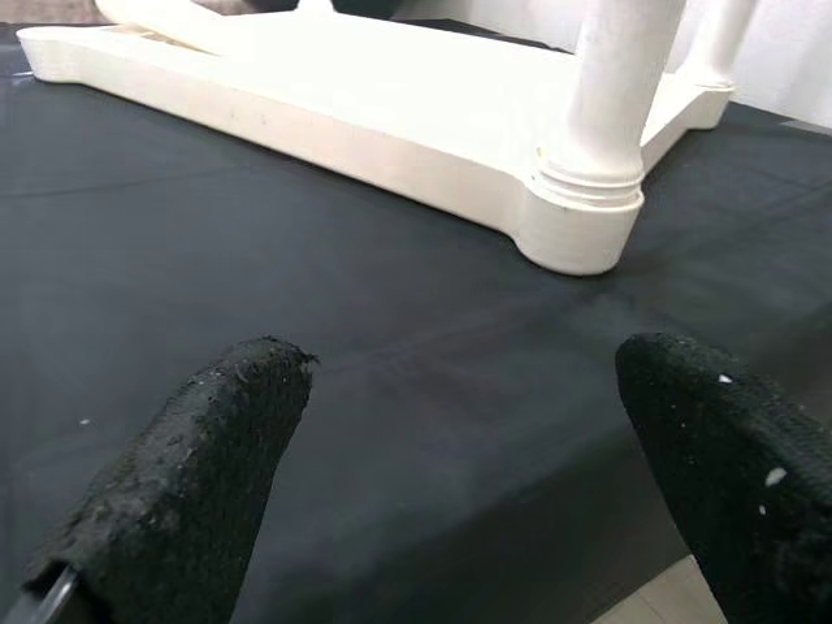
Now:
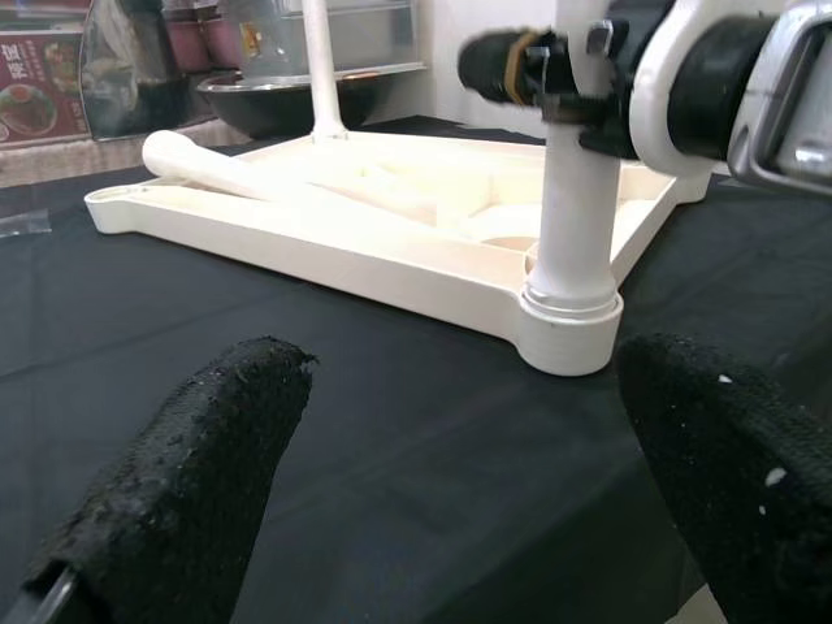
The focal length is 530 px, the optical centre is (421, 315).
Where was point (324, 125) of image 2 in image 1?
[310, 4]
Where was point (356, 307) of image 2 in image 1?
[337, 185]
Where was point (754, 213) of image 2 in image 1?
[766, 146]
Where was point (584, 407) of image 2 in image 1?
[591, 305]
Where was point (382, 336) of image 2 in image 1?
[366, 215]
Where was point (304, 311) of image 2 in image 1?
[277, 182]
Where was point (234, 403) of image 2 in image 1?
on the gripper
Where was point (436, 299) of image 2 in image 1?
[430, 181]
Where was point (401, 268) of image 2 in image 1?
[393, 142]
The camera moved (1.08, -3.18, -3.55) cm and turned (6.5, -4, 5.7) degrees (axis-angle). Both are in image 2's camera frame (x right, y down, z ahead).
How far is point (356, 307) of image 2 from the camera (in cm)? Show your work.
Match in image 1: (337, 185)
Lens distortion: small
With the camera's turn undone = (337, 185) rotated by (-6.5, 4, -5.7) degrees = (367, 255)
Shift in y = 255 - 307 = -52 px
Pixels from centre = 255 - 315 = -60 px
Depth = (focal length * move down - pixels from centre * move ahead) / shift = (530 * (-3.18) - (-60) * (-3.55)) / (-52) = (-1685.4 - 213) / (-52) = -1898.4 / (-52) = 36.5 cm
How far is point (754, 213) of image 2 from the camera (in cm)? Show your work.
Match in image 1: (766, 146)
Lens distortion: small
With the camera's turn undone = (766, 146) rotated by (-6.5, 4, -5.7) degrees = (792, 168)
Shift in y = 168 - 213 = -45 px
Pixels from centre = 168 - 315 = -147 px
Depth = (focal length * move down - pixels from centre * move ahead) / shift = (530 * (-3.18) - (-147) * (-3.55)) / (-45) = (-1685.4 - 521.85) / (-45) = -2207.25 / (-45) = 49.0 cm
